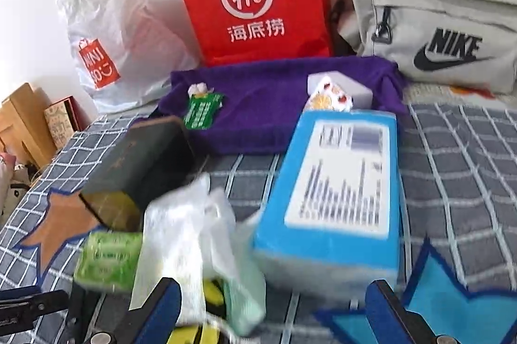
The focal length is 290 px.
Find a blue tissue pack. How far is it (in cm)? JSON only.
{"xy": [327, 233], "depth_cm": 16.6}
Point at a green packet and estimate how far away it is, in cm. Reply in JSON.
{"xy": [106, 267], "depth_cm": 21.6}
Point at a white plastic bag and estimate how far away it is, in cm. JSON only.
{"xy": [125, 53], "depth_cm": 38.5}
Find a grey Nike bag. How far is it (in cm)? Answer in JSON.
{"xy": [442, 37], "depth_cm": 31.7}
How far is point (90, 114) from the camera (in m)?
0.76
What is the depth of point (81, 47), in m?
0.38
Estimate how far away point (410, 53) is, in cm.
35.5
